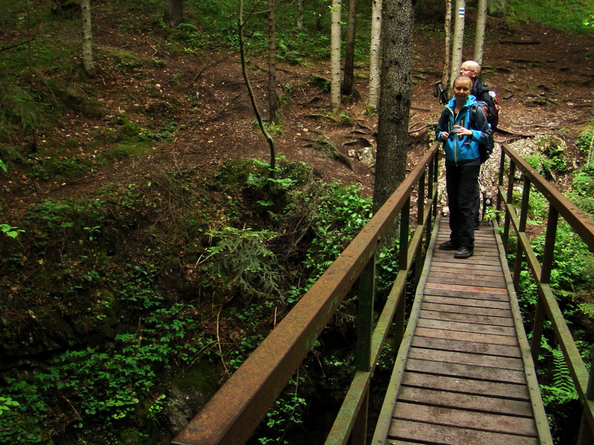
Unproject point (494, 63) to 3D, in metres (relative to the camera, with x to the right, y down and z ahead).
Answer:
(7.08, -5.70, 16.72)

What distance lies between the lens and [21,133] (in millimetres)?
8804

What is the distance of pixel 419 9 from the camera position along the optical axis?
21389 mm

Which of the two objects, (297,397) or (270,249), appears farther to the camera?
(270,249)

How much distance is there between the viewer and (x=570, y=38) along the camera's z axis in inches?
745

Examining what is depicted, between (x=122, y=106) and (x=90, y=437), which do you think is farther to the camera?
(x=122, y=106)

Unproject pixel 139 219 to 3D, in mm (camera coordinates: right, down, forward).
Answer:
(-2730, -45, 7944)

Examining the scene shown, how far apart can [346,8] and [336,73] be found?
36.5 ft

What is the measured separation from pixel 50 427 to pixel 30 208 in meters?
3.43

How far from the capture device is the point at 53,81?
1015cm

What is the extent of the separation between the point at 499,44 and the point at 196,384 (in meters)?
17.9

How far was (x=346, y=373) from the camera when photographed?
6833 mm

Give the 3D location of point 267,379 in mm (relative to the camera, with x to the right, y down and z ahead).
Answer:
(-70, 373, 1098)

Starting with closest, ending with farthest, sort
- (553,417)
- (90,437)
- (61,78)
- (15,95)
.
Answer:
(553,417) → (90,437) → (15,95) → (61,78)

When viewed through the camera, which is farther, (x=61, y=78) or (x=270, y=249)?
(x=61, y=78)

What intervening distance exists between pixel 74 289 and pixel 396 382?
5319 mm

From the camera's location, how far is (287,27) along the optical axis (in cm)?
1917

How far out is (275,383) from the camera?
1148mm

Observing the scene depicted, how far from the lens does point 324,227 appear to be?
27.3ft

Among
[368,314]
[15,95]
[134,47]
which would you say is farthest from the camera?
[134,47]

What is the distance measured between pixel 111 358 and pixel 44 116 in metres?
5.45

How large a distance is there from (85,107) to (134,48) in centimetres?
422

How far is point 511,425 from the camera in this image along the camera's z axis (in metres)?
2.96
